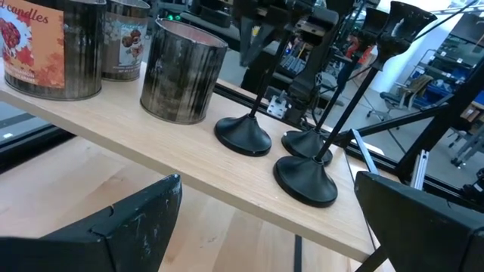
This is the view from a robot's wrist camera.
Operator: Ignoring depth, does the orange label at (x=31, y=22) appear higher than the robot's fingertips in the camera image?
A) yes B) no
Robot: A) yes
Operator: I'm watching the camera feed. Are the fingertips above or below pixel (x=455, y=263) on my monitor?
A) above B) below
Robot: A) above
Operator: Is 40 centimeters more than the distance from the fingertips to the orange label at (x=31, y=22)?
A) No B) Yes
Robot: B) Yes
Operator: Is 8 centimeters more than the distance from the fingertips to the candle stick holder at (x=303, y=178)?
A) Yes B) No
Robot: B) No
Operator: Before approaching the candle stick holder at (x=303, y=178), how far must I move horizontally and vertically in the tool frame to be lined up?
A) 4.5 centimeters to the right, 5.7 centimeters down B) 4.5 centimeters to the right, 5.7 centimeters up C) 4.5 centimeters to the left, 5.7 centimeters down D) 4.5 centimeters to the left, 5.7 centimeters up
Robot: A) 4.5 centimeters to the right, 5.7 centimeters down
